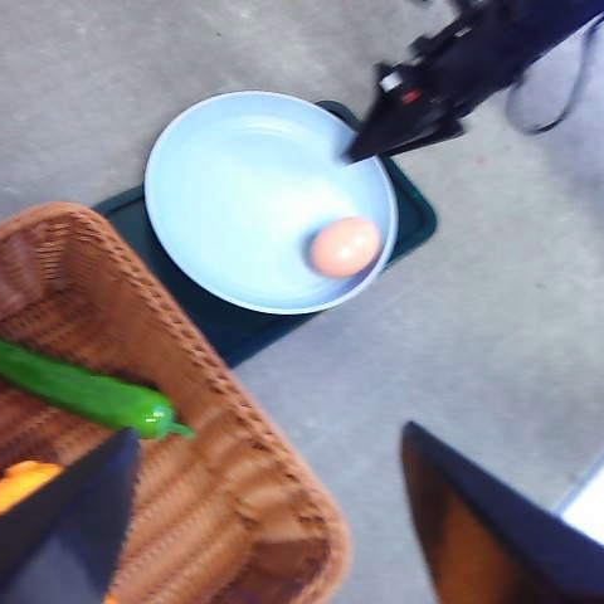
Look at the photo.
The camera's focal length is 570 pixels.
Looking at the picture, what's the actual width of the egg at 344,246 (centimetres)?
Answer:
approx. 6.1 cm
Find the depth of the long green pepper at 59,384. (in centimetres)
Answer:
approx. 35.9 cm
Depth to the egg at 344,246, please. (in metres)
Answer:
approx. 0.445 m
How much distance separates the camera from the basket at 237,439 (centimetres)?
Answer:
approx. 35.5 cm
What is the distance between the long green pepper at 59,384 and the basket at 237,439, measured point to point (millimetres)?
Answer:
approx. 116 mm
